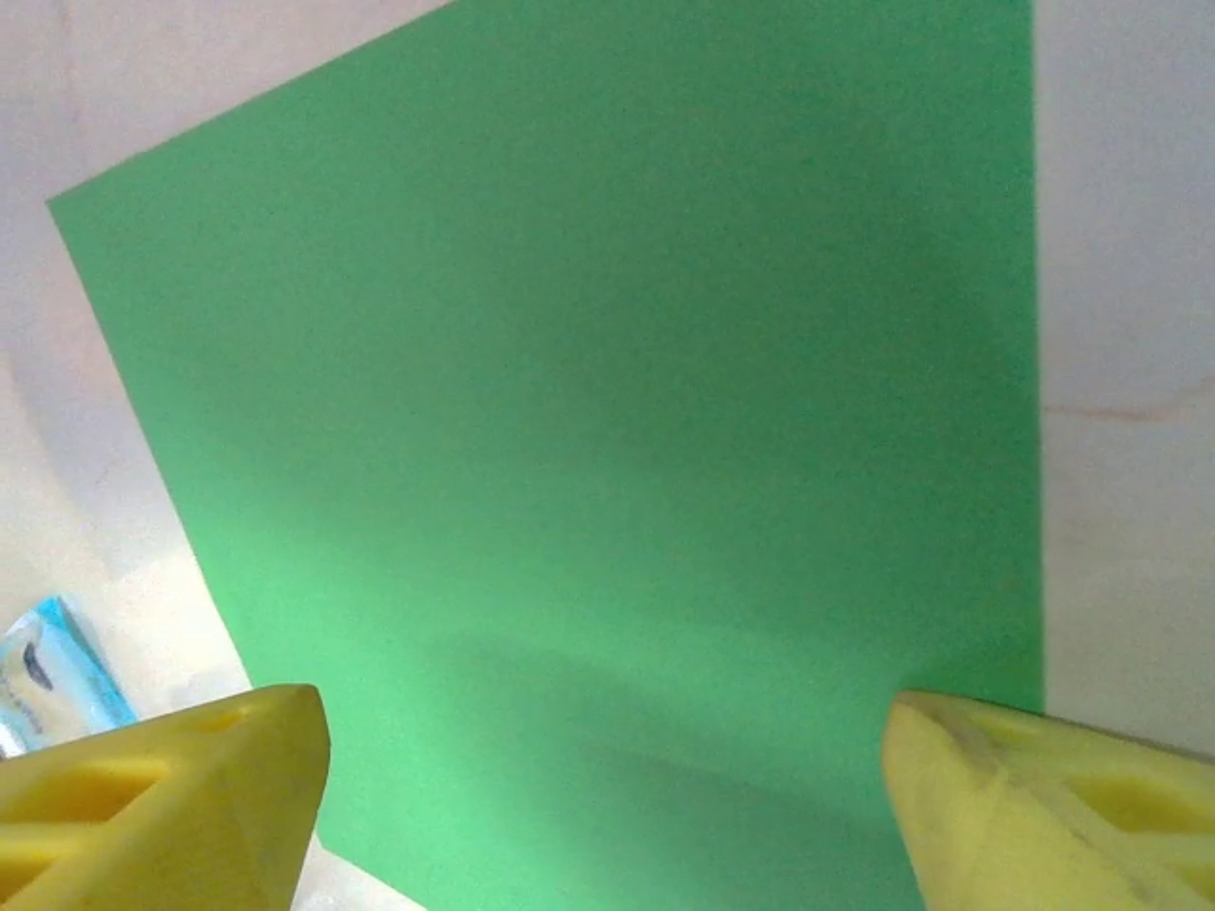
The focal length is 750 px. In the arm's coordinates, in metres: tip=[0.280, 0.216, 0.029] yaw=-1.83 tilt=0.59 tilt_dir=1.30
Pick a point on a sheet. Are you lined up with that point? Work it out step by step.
Sheet: at (570, 380)
Going straight down, the gripper lands at: (682, 644)
Offset right in the picture: about -0.019 m
Offset up in the picture: about 0.036 m
Picture right, in the arm's axes = (cos(yaw), sin(yaw)) = (cos(-1.83), sin(-1.83)) = (-0.256, -0.967)
Picture up, in the arm's axes = (-sin(yaw), cos(yaw)) = (0.967, -0.256)
Move = offset right * picture right + offset up * picture up = -0.019 * (-0.256, -0.967) + 0.036 * (0.967, -0.256) = (0.040, 0.009) m
New position = tip + move = (0.280, 0.216) + (0.040, 0.009) = (0.320, 0.225) m
Length of the move = sqrt(0.040^2 + 0.009^2) = 0.041 m
Lined up (within 0.02 m)? 0.041 >= 0.02, so no
